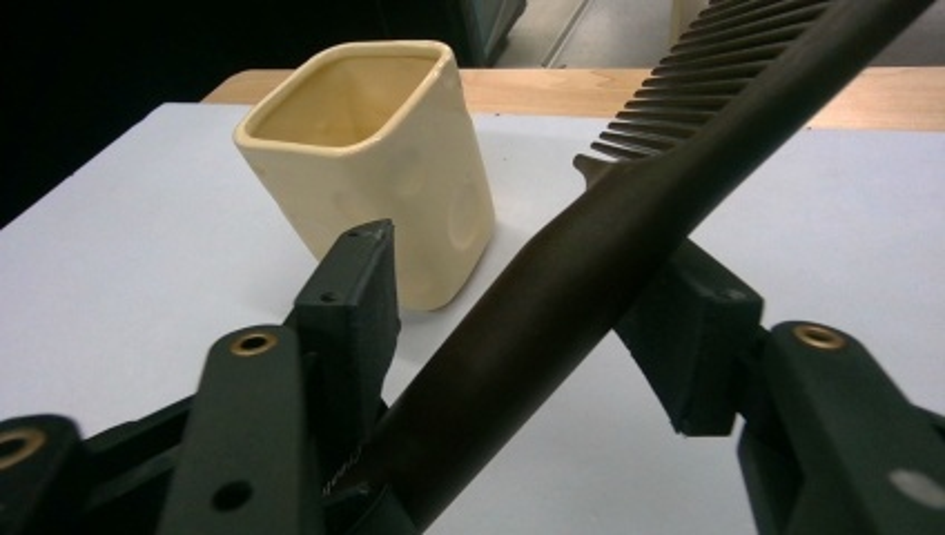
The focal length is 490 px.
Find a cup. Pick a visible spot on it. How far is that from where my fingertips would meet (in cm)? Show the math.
Where the fingertips would meet: at (510, 295), depth ~ 11.2 cm
Cup: at (373, 161), depth ~ 18.1 cm
Forward = object depth - fingertip depth = 18.1 - 11.2 = 6.9 cm
Right of the fingertips ~ -4.6 cm
Down from the fingertips ~ -4.6 cm
Distance = sqrt(forward**2 + right**2 + down**2) = sqrt(6.9**2 + (-4.6)**2 + (-4.6)**2) = 9.5 cm
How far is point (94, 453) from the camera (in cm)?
6.5
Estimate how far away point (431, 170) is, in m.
0.21
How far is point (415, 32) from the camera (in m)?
1.38
